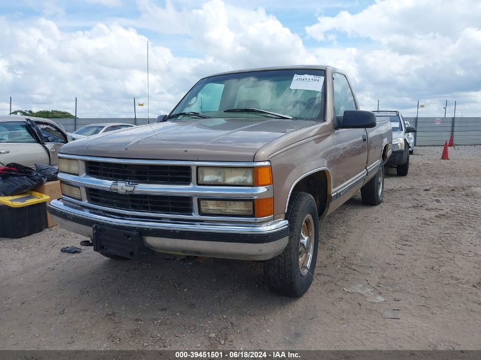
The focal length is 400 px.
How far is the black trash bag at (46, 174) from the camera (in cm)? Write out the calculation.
Edge pixels: (35, 170), (58, 170)
Physical span ≈ 32.2 cm
Apparent span = 58 - 35 = 23 px
Depth = focal length * physical span / apparent span = 400 * 32.2 / 23 = 560.0 cm
